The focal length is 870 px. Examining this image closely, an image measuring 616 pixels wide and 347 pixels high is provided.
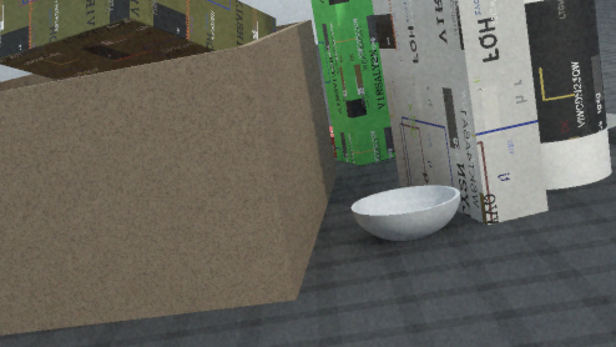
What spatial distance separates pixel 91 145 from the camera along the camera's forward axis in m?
0.57

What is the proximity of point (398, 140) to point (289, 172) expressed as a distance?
0.738ft

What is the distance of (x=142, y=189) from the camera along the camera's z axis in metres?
0.57

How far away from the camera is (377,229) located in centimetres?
65.7

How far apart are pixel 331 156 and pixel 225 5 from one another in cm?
21.9

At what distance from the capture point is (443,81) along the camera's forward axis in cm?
69.8

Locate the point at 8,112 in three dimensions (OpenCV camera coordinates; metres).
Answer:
(-0.201, -0.041, 0.570)

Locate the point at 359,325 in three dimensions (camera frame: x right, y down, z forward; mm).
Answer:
(31, 90, 515)

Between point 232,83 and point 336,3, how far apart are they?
1.405 feet

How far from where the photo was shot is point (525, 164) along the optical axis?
2.207 ft

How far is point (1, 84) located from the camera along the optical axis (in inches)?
32.51

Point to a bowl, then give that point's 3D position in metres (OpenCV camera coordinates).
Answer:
(407, 202), at (0.081, 0.024, 0.718)

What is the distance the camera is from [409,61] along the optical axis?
760 millimetres

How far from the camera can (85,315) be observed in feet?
1.95

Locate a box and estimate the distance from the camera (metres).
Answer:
(117, 19), 0.681 metres
